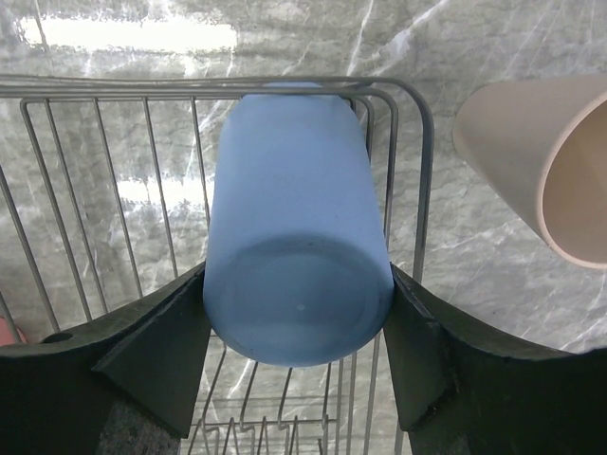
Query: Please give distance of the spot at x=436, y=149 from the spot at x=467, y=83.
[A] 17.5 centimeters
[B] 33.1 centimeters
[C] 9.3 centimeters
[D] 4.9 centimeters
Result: [D]
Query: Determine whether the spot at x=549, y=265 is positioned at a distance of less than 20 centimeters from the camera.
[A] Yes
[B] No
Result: [B]
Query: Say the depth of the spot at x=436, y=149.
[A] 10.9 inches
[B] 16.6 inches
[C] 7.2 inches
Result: [A]
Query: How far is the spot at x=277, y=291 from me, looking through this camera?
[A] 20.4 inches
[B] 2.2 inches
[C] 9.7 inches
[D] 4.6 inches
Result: [D]
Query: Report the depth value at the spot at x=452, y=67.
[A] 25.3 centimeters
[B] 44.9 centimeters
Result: [A]
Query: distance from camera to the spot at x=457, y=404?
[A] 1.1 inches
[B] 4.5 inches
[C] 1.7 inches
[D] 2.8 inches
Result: [D]
